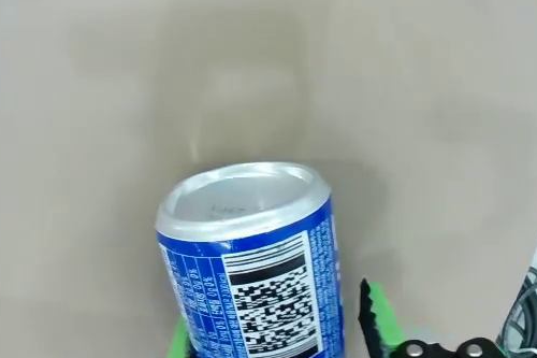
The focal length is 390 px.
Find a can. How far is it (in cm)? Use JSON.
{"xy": [245, 230], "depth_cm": 9.0}
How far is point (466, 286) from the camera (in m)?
0.180
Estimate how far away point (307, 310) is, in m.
0.102
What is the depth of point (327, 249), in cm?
10.1
